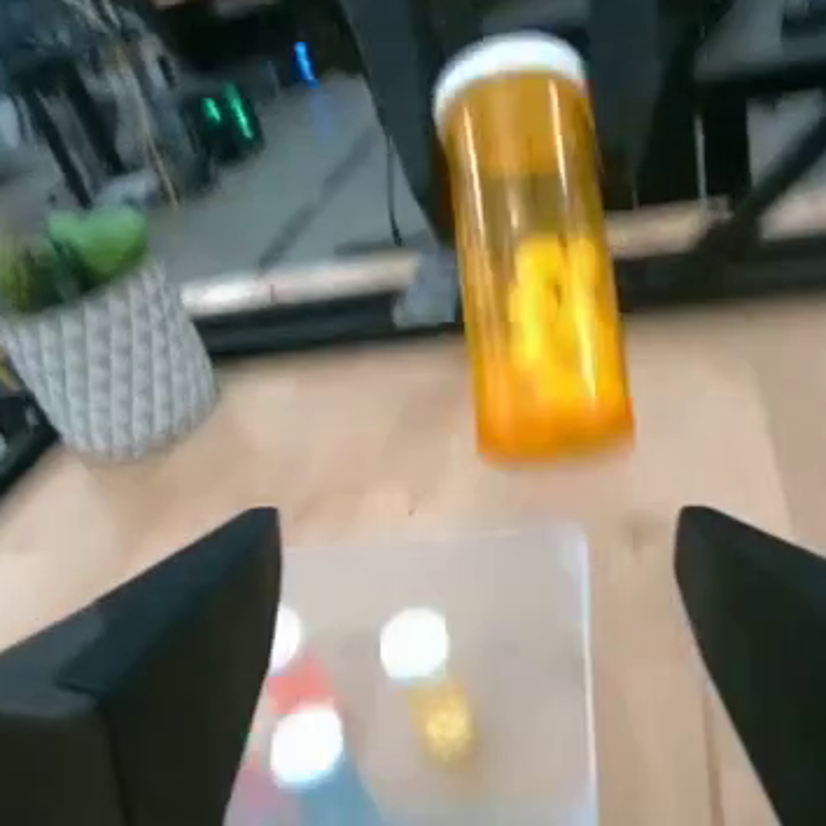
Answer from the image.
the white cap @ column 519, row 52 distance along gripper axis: 29 millimeters.
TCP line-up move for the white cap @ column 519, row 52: Right by 6 millimeters, up by 68 millimeters.
